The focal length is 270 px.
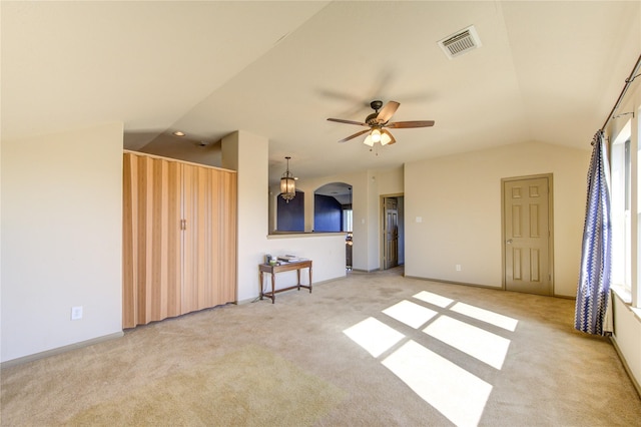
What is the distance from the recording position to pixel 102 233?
9.17ft

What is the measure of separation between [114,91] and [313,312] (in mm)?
3173

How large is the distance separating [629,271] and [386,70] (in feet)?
10.0

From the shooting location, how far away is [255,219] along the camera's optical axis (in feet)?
14.4

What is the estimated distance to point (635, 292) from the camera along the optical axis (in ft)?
6.96

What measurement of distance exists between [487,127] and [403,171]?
8.41ft

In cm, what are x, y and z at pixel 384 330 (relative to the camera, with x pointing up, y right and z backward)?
(-131, 71, -305)

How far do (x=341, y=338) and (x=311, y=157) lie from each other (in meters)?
3.87

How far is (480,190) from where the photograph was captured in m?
5.21

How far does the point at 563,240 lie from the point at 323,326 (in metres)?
4.20

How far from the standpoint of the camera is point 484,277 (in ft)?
16.8

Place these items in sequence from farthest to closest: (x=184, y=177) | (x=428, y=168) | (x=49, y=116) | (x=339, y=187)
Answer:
(x=339, y=187) > (x=428, y=168) > (x=184, y=177) > (x=49, y=116)

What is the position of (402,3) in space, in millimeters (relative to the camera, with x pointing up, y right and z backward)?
(1392, 541, -1804)

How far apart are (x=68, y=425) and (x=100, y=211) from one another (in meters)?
1.89

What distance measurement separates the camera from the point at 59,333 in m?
2.53

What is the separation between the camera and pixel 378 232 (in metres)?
7.08

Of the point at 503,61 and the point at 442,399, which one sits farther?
the point at 503,61

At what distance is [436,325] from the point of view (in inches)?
126

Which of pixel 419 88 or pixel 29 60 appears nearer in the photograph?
pixel 29 60

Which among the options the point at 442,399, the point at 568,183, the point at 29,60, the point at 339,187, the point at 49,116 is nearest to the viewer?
the point at 29,60

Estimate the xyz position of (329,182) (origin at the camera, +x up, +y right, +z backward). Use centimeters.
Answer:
(89, 25, -789)

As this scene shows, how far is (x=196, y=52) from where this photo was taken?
6.43ft
